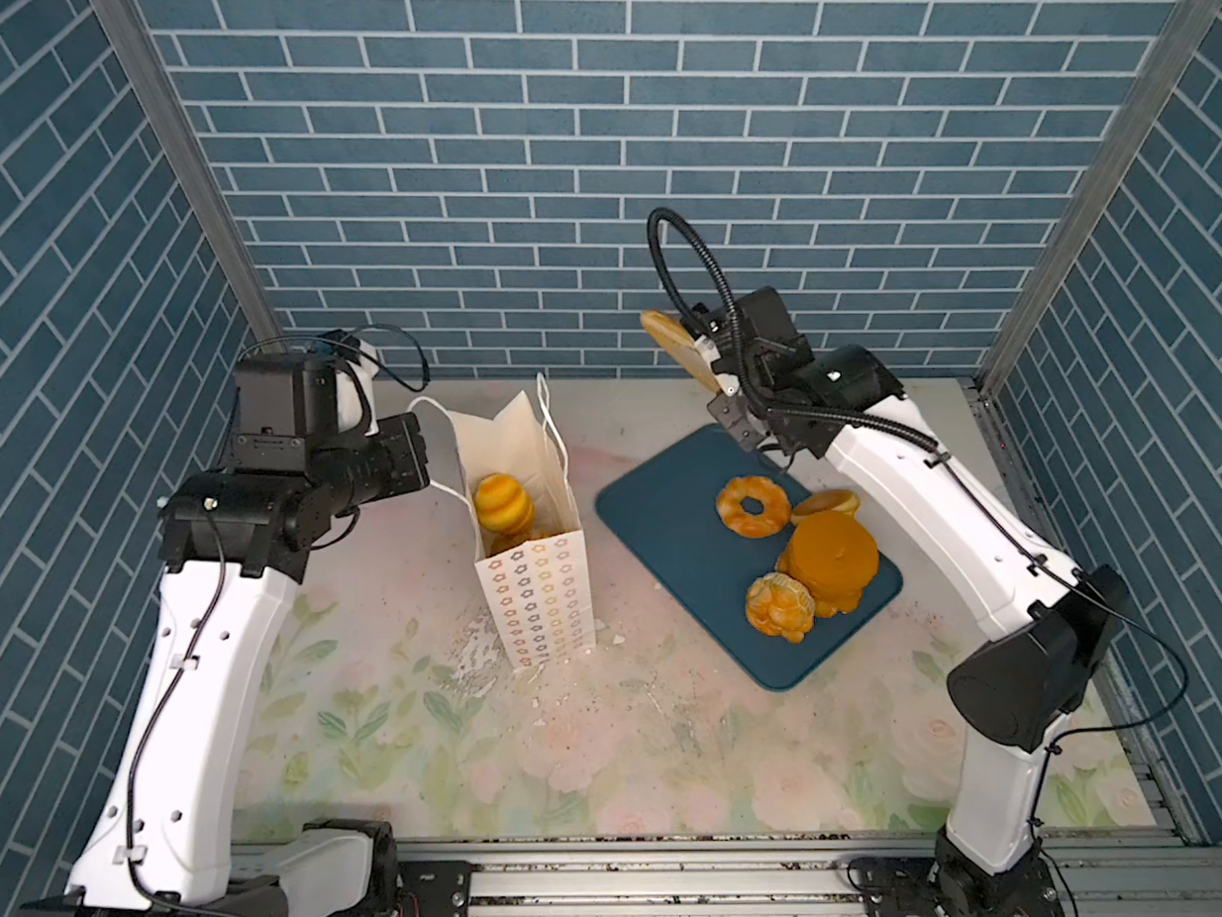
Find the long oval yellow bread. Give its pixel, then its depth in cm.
(504, 511), 89.7 cm
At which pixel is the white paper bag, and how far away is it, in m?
(531, 544), 0.724 m
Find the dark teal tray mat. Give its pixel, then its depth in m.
(666, 506), 1.069 m
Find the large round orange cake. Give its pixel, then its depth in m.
(835, 555), 0.923 m
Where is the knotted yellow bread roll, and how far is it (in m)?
(779, 604), 0.893 m
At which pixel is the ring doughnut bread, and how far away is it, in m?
(777, 507), 1.047 m
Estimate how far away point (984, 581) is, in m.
0.49
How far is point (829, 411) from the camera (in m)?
0.54
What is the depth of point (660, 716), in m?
0.88
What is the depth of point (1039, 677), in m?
0.46
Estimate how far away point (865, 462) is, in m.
0.54
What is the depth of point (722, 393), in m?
0.73
